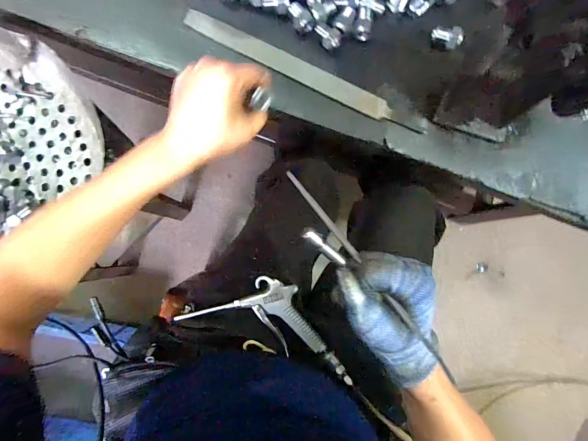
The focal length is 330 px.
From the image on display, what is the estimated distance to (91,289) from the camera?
2.528 feet

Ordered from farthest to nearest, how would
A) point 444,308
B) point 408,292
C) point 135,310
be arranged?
1. point 444,308
2. point 135,310
3. point 408,292

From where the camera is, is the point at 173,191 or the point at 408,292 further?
the point at 173,191

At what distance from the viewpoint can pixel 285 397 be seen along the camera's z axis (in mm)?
411

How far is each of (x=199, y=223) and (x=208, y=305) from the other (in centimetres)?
52.9

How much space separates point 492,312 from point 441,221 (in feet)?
2.40

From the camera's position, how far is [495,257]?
0.99m

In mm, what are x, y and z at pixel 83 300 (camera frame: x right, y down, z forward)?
(-498, 190, 752)

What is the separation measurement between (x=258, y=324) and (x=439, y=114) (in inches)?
13.44

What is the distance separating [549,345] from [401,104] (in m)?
1.00

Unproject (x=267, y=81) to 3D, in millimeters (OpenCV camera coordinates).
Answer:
(-32, -163, 389)

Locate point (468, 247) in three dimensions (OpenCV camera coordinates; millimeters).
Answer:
(511, 80, 1006)

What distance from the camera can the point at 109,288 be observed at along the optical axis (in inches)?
31.79

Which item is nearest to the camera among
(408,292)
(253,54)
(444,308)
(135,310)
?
(408,292)

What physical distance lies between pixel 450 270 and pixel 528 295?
0.703 feet

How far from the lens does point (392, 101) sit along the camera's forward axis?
38.8 cm

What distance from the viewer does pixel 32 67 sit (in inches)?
15.43

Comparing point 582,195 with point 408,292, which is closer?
point 408,292

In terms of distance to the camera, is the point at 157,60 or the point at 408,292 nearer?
the point at 408,292

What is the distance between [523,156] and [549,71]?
0.10 meters

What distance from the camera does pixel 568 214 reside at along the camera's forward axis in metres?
0.41

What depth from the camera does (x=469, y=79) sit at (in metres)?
0.38

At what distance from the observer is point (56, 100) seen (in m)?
0.41
